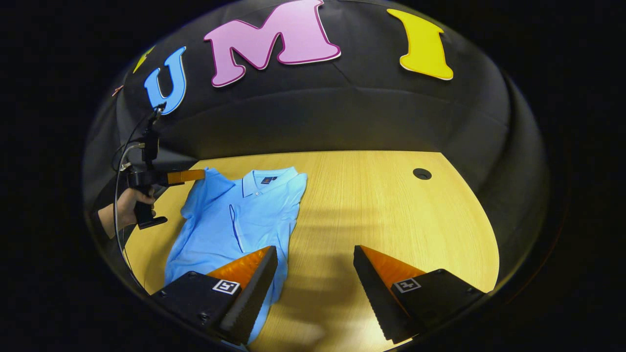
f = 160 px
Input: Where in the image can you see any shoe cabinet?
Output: The camera can't see the shoe cabinet from here.
Input: Locate a sleeve and estimate the distance from the camera (meters).
Output: (208,183), 0.345 m
Input: Locate a wooden table with one point.
Output: (391,209)
Input: Find a light blue polo shirt. Give the pixel, then the depth in meters.
Output: (234,220), 0.314 m
